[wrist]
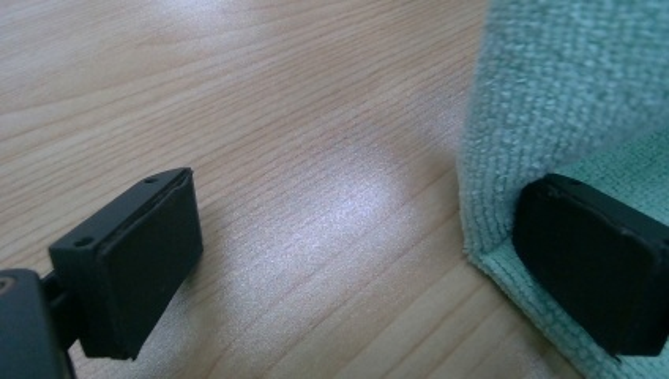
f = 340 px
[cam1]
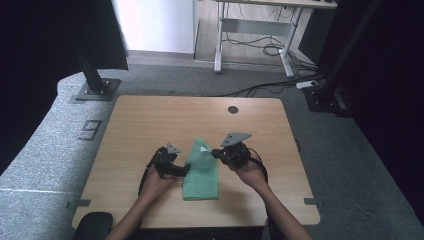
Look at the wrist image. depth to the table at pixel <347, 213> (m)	0.10
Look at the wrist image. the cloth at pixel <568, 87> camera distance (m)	0.07
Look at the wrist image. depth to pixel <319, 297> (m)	0.09
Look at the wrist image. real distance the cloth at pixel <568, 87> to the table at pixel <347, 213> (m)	0.06
